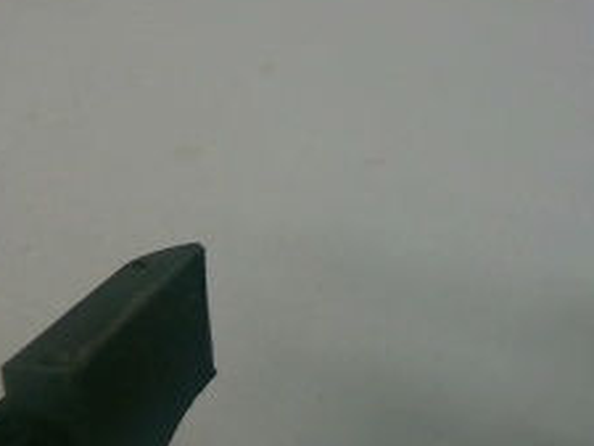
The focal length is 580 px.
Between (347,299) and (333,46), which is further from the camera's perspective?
(333,46)

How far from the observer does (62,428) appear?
2.56 inches

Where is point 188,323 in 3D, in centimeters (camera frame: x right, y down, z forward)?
(-1.6, 1.5, 9.0)

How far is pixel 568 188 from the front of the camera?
15.4 centimetres

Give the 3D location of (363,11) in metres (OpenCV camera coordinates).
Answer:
(0.026, -0.081, 0.220)

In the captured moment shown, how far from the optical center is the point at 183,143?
19.2 centimetres

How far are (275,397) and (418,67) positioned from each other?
12.2 centimetres

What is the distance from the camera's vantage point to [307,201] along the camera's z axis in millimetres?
169

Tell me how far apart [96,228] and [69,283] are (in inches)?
0.72

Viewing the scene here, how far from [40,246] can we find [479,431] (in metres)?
0.130

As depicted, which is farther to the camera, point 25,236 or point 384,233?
point 25,236

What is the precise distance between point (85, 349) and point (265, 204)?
0.349 feet

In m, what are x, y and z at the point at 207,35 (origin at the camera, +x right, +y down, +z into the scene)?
(-0.033, -0.071, 0.227)

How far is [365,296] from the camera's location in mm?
146

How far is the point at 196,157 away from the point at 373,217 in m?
0.062

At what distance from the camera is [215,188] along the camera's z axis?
17.8 centimetres

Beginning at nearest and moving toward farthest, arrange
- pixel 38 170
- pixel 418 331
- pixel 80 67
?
pixel 418 331
pixel 38 170
pixel 80 67

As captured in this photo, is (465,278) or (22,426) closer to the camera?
(22,426)

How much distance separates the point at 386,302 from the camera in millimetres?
144

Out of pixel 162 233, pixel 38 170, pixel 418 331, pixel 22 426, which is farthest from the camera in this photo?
pixel 38 170

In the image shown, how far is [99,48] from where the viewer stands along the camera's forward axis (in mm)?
232

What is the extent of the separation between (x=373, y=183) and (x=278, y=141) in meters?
0.036

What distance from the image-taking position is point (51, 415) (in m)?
0.065
